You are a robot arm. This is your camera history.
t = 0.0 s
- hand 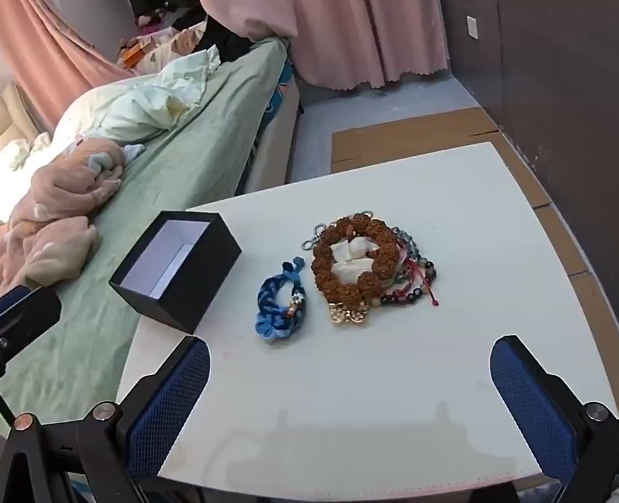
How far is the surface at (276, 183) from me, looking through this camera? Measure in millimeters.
1000 mm
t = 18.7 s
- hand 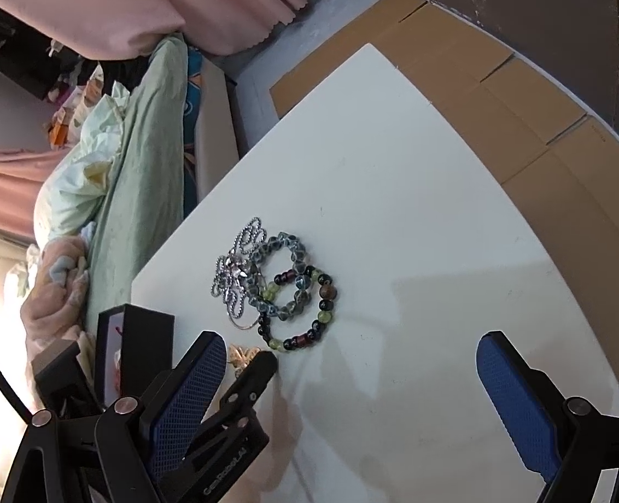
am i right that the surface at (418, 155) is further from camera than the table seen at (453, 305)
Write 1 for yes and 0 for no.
1
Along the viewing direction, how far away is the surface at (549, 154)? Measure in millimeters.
505 mm
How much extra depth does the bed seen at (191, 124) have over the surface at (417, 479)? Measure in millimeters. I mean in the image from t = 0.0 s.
632 mm
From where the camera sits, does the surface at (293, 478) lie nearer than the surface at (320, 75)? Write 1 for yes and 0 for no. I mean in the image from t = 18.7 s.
1
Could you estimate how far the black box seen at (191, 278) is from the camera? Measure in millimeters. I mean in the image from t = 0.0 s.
314 mm
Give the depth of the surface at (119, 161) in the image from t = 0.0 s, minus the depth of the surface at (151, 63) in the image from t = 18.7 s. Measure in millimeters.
-387 mm
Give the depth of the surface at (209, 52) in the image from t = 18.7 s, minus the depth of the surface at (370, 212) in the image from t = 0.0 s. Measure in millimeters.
1023 mm
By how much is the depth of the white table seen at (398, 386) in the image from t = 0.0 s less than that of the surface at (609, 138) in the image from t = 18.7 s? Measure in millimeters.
198 mm
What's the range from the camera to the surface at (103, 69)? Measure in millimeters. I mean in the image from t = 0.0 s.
1473 mm
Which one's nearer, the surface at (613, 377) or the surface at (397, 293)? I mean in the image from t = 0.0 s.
The surface at (397, 293)
